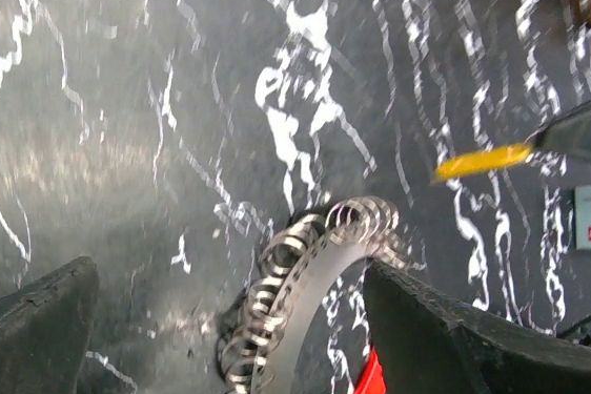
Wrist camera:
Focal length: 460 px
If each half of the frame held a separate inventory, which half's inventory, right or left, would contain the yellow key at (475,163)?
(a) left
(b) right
(b) right
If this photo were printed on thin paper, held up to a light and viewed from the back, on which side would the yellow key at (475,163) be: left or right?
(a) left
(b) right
(a) left
